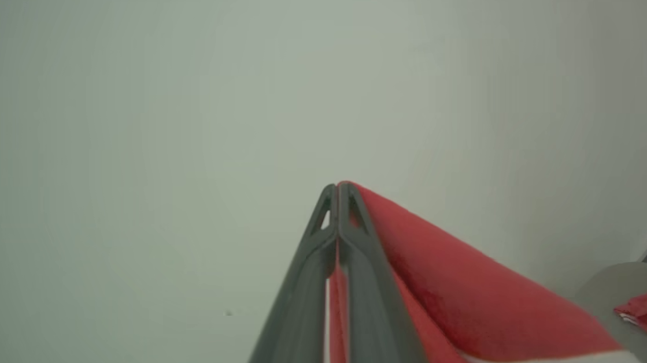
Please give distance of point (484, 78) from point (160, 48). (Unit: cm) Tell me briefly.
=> In the real scene, point (484, 78) and point (160, 48) are separated by 56.0cm, point to point.
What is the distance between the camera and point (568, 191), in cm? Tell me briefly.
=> Point (568, 191) appears at a camera distance of 64.0cm.
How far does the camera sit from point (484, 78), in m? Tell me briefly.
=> Point (484, 78) is at a depth of 0.539m.
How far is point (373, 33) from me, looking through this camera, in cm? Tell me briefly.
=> Point (373, 33) is at a depth of 45.8cm.
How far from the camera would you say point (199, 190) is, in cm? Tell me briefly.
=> Relative to the camera, point (199, 190) sits at a depth of 34.4cm.
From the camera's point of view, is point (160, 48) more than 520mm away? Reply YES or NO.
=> NO
